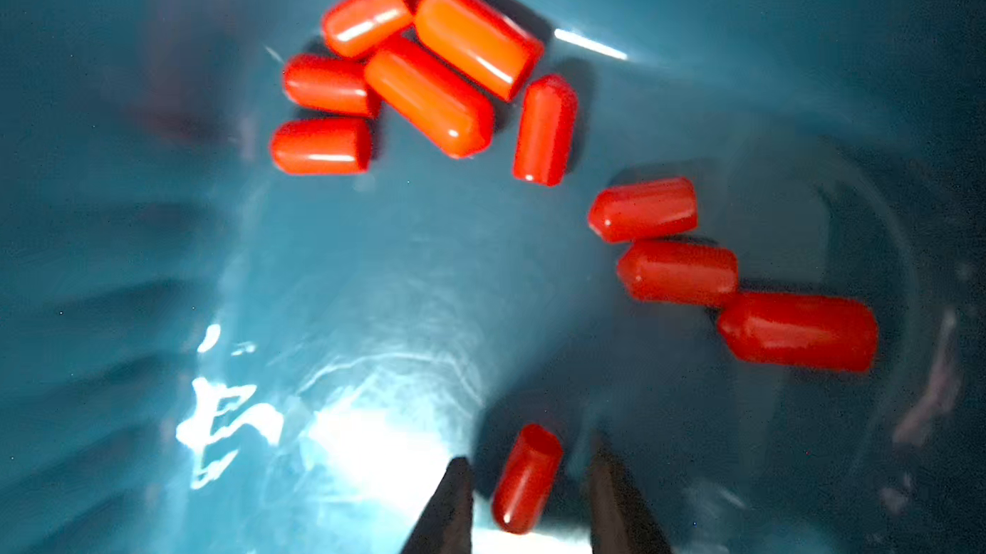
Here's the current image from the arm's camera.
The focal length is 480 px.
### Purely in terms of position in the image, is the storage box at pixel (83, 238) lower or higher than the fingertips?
The storage box at pixel (83, 238) is higher in the image.

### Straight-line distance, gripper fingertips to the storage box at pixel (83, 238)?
Estimated at 8.8 cm.

